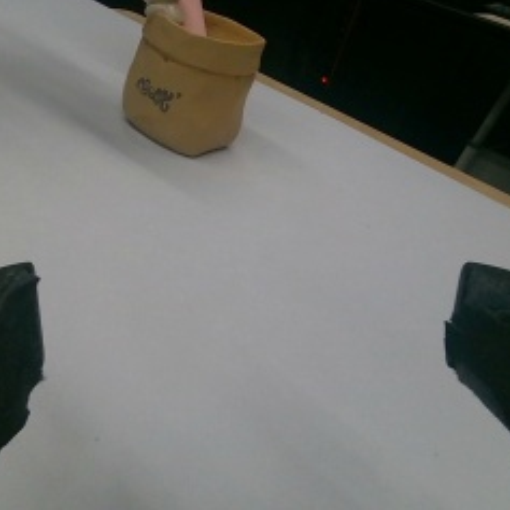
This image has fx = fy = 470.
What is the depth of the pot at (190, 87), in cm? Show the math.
Physical span ~ 7.8 cm
Edge pixels: (132, 65), (246, 97)
Apparent span = sqrt((246 - 132)**2 + (97 - 65)**2) = 118 px
Distance from the camera = focal length * physical span / apparent span = 470 * 7.8 / 118 = 31.1 cm
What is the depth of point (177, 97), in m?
0.292
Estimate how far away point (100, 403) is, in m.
0.155
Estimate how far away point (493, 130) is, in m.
1.474
